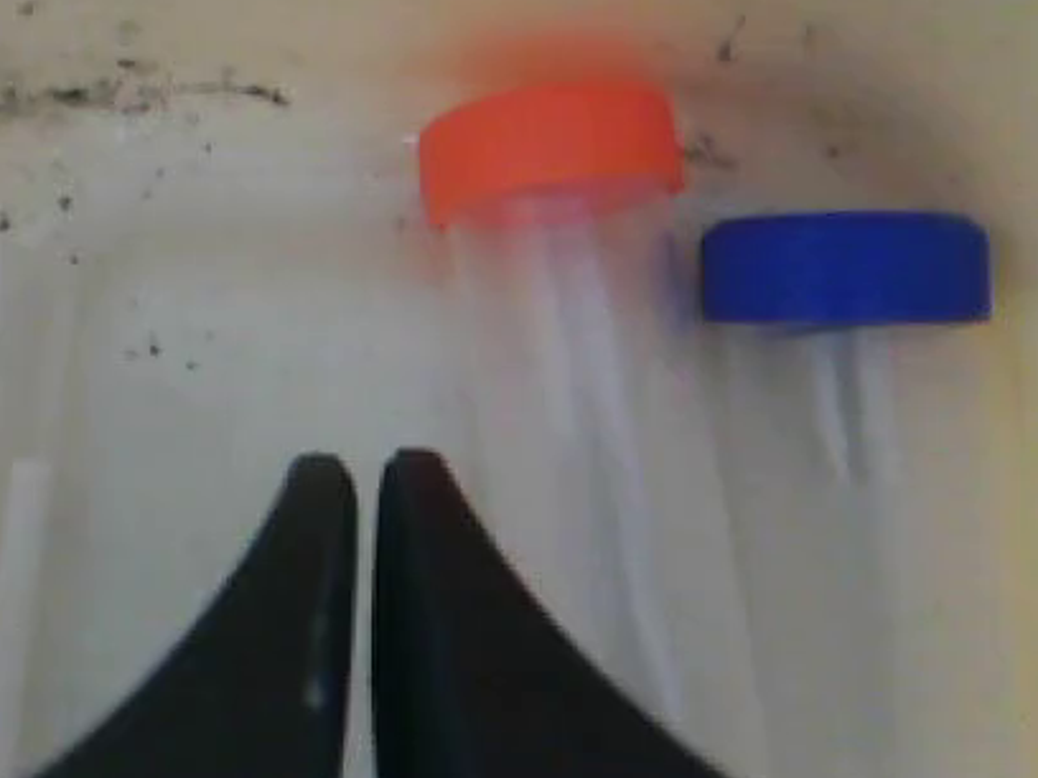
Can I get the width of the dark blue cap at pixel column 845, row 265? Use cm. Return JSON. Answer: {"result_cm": 1.4}
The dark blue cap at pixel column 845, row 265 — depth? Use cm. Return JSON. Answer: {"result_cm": 15.7}
